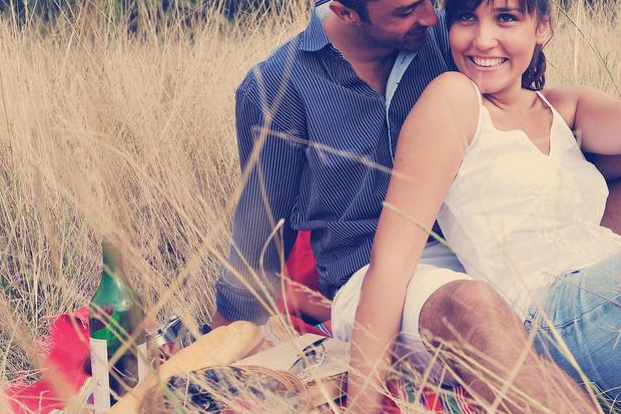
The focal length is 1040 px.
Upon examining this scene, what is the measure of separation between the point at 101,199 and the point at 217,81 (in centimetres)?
144

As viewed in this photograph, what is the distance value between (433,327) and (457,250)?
321 millimetres

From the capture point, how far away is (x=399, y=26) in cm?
248

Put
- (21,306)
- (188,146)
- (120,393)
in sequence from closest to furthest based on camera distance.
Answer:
(120,393), (21,306), (188,146)

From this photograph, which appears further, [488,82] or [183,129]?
[183,129]

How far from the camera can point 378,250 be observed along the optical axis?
2090 millimetres

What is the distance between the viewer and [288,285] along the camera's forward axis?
2619 millimetres

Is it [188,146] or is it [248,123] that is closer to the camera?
[248,123]

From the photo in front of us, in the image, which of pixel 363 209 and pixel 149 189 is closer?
pixel 363 209

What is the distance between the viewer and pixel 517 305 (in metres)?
2.12

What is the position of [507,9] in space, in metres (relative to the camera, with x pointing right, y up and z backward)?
(0.45, 0.45, -2.33)

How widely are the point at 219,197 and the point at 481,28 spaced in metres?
1.36

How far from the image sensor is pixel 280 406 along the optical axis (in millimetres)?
1682

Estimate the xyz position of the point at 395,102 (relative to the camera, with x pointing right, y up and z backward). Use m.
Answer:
(0.21, 0.26, -2.60)

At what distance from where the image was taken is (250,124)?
2.70 meters

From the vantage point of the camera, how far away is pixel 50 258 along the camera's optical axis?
3.12m

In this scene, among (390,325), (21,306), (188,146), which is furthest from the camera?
(188,146)

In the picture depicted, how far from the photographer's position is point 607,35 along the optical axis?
13.9 feet

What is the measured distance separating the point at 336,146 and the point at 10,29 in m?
2.48

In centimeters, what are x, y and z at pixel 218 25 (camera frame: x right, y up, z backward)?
(-42, 84, -478)

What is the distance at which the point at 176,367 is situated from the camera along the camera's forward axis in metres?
2.30

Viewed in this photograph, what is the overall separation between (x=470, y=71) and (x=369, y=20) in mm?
293

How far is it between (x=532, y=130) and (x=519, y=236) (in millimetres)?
301
